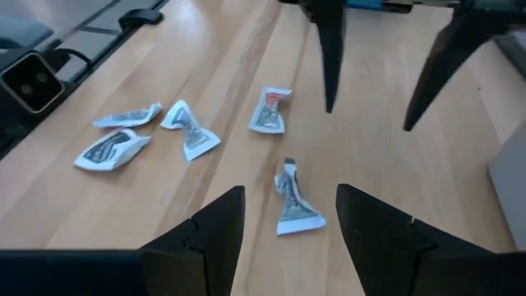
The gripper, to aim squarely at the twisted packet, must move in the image down.
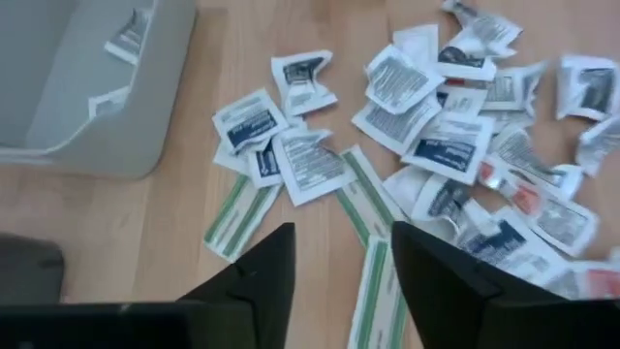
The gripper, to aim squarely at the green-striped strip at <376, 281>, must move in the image down.
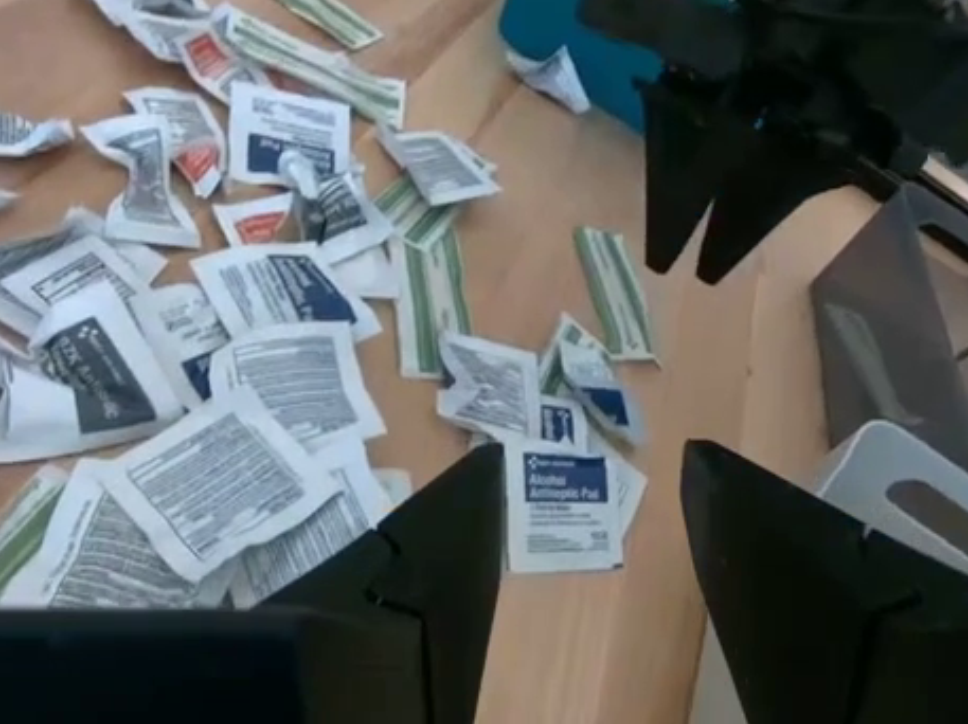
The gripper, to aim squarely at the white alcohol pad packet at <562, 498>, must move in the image down.
